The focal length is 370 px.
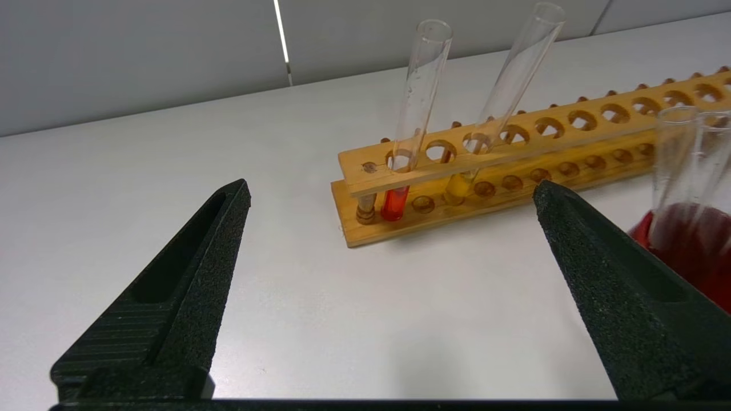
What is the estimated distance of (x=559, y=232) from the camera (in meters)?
0.11

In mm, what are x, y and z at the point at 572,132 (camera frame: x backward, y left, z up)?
(-276, -159, 53)

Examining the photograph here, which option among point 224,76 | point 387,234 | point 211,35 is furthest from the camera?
point 224,76

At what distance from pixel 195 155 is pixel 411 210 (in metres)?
0.23

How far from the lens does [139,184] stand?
358 mm

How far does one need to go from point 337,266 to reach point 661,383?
25.4 cm

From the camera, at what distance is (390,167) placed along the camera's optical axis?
258 mm

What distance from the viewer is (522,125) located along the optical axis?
0.28 meters

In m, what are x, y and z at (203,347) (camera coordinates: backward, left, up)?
(-0.087, 0.038, -0.034)

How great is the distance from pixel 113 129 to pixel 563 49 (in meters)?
0.55

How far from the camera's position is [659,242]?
219mm

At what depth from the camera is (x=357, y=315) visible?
0.29 meters

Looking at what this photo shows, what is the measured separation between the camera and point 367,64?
0.45 m

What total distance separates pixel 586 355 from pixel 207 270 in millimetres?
292

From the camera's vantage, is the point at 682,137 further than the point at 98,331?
Yes

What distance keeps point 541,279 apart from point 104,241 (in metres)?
0.38

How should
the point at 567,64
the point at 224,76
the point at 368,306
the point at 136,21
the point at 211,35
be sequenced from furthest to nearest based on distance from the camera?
the point at 567,64
the point at 224,76
the point at 211,35
the point at 136,21
the point at 368,306

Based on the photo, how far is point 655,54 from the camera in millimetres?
472

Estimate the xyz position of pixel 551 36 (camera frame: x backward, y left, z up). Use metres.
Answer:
(-0.187, -0.097, 0.085)

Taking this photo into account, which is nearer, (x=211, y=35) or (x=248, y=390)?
(x=248, y=390)

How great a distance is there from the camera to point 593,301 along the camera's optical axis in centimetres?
9.3

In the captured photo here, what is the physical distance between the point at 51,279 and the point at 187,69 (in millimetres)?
236

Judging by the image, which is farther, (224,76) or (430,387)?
(224,76)
